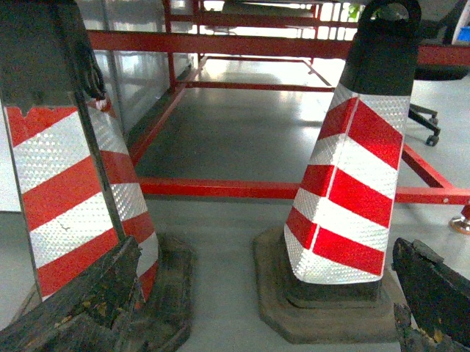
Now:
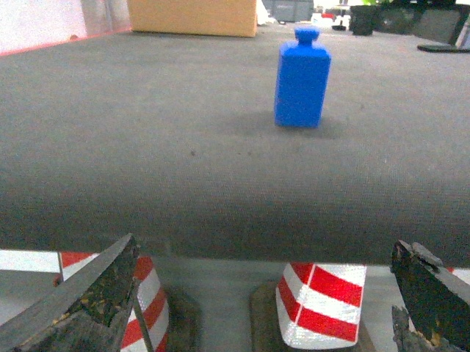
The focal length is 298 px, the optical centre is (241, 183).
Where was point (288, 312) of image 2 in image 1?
[301, 239]
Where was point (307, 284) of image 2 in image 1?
[326, 196]
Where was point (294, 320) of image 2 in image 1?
[308, 246]
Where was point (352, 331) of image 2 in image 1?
[378, 260]
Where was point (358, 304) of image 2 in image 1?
[386, 224]
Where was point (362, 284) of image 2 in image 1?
[392, 198]
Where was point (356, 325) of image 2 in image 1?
[383, 252]
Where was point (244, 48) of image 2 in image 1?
out of view
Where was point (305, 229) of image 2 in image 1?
out of view
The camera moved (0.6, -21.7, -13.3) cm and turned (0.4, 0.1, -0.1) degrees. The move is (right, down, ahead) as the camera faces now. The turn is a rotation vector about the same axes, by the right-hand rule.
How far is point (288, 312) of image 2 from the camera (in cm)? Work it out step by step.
In image 1: (301, 239)
Lens distortion: small
Without the rotation = (301, 239) rotated by (-0.4, -0.1, 0.1) degrees = (300, 241)
Shift in y = 241 - 312 = -71 px
Pixels from centre = 241 - 183 = 58 px
Depth = (focal length · move down - pixels from centre · move ahead) / shift = (298 · (-21.7) - 58 · (-13.3)) / (-71) = (-6466.6 - (-771.4)) / (-71) = -5695.2 / (-71) = 80.2 cm
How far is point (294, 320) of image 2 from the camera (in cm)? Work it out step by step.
In image 1: (308, 246)
Lens distortion: small
Without the rotation = (308, 246) rotated by (-0.4, -0.1, 0.1) degrees = (307, 248)
Shift in y = 248 - 320 = -72 px
Pixels from centre = 248 - 183 = 65 px
Depth = (focal length · move down - pixels from centre · move ahead) / shift = (298 · (-21.7) - 65 · (-13.3)) / (-72) = (-6466.6 - (-864.5)) / (-72) = -5602.1 / (-72) = 77.8 cm
